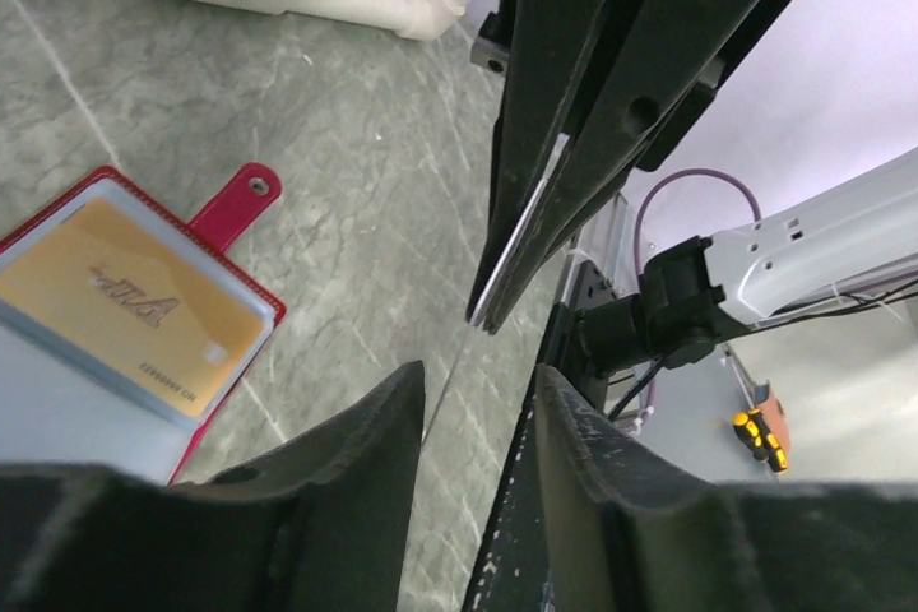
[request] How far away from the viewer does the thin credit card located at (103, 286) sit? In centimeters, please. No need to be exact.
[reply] 22
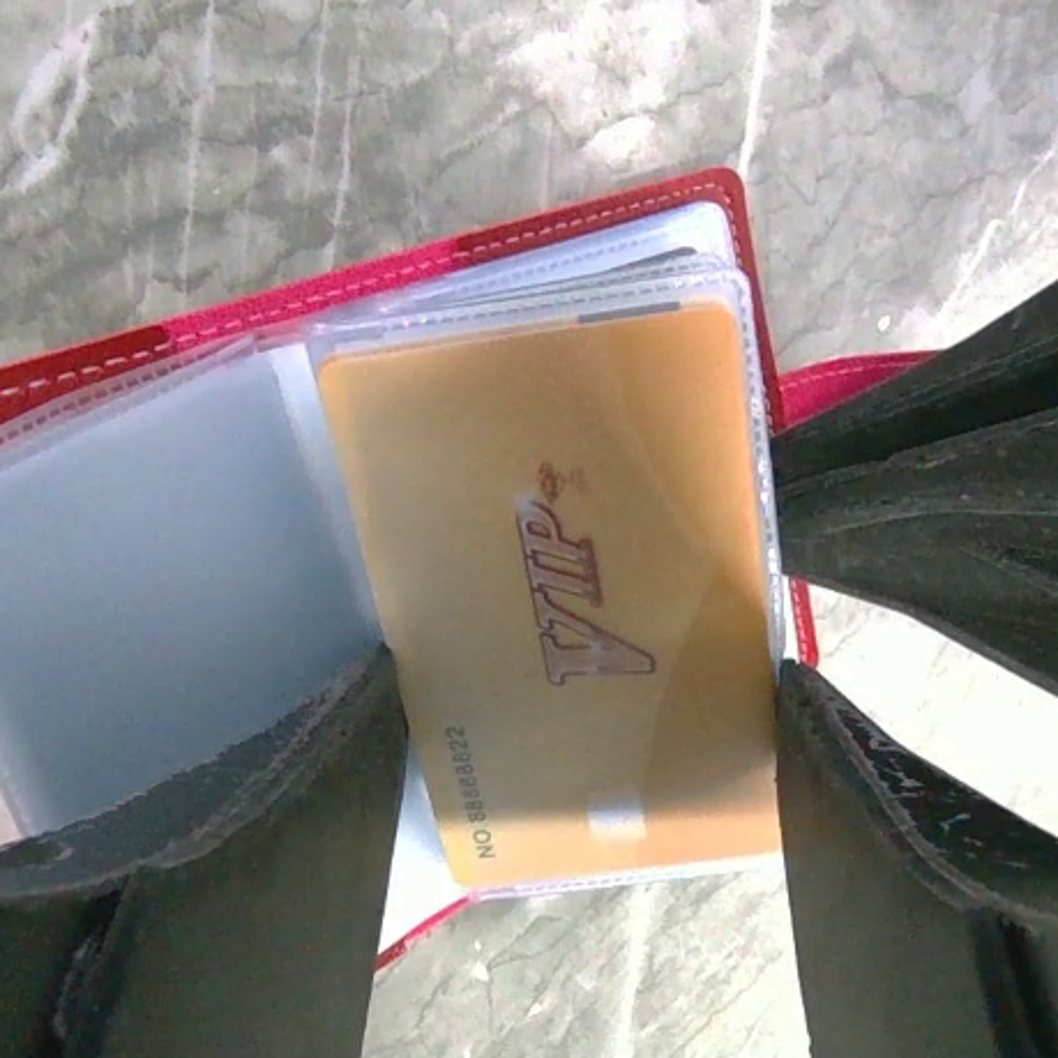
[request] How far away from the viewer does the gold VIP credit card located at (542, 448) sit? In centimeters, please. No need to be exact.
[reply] 13
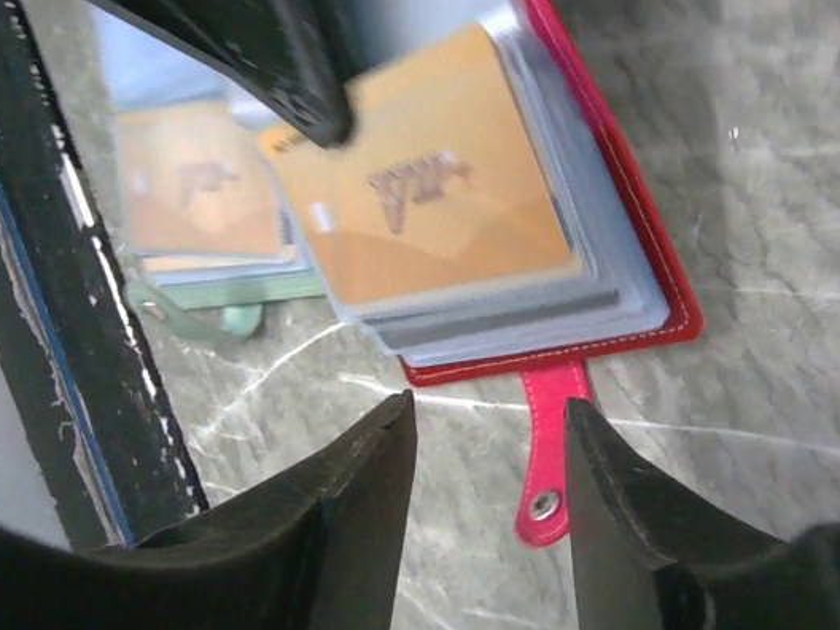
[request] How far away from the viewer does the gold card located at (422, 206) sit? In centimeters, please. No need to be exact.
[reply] 17
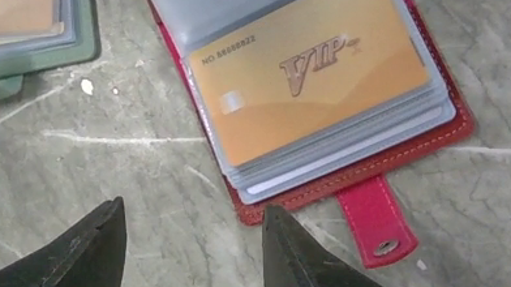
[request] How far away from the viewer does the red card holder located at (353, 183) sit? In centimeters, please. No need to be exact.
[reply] 23
